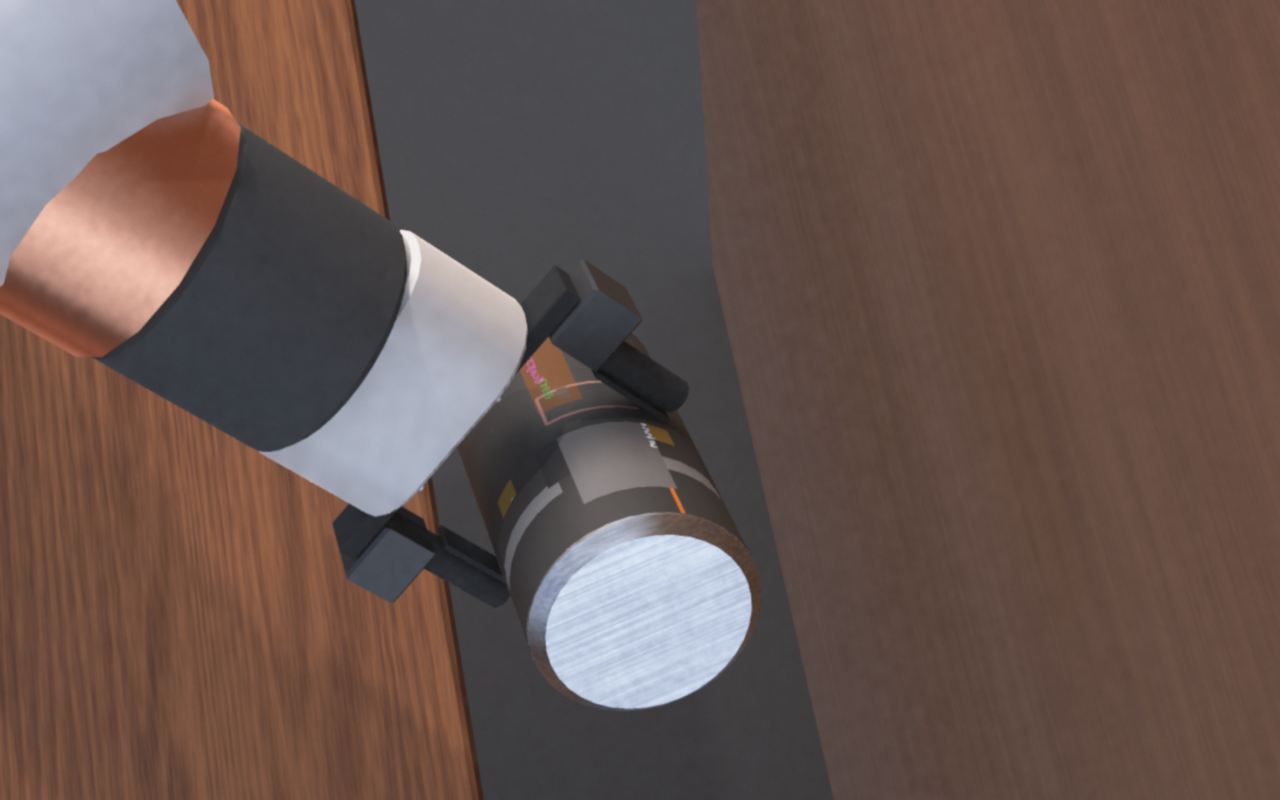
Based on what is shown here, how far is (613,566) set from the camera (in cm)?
66.3

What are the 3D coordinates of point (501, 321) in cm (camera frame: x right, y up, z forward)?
(-3.8, 2.1, 67.4)

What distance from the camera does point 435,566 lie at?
2.355 ft

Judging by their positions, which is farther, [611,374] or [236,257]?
[611,374]

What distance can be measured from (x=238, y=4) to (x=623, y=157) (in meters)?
1.057

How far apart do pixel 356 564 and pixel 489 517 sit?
0.040 metres

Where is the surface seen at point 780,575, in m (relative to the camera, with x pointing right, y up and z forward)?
(0.105, -0.131, 1.855)

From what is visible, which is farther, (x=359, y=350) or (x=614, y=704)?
(x=614, y=704)

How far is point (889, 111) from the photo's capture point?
89.8 cm

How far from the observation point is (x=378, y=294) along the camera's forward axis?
645 mm

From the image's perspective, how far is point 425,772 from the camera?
834mm

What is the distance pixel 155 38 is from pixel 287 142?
354 mm

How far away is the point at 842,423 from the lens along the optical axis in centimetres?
125.0

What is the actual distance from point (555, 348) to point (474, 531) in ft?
3.801

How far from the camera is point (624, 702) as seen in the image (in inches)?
27.11

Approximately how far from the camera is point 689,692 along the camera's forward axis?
0.693m

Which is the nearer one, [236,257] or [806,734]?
[236,257]

